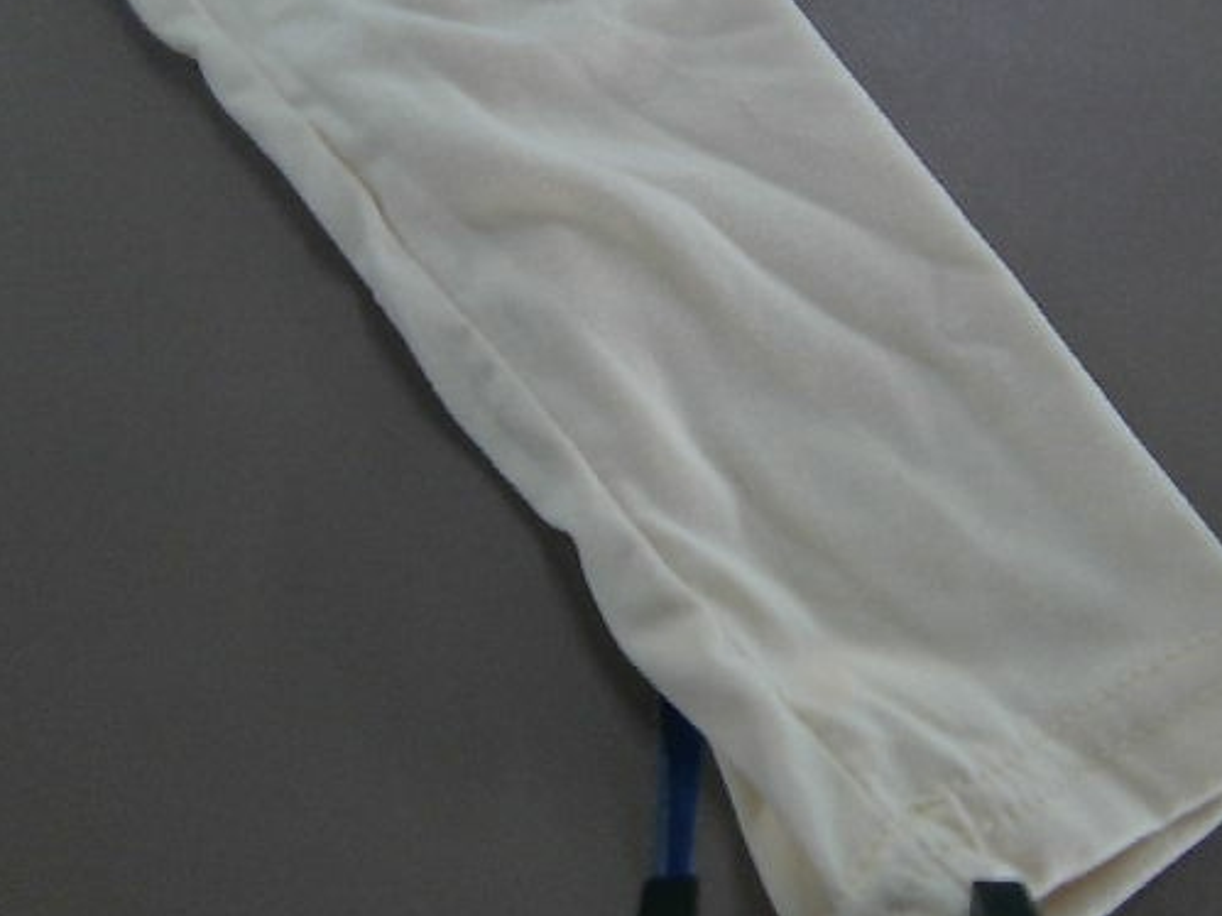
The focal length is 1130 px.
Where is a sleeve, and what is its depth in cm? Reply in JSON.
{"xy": [961, 650], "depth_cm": 18.2}
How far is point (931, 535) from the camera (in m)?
0.19
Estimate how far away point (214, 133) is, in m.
0.22
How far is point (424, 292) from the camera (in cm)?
20.6
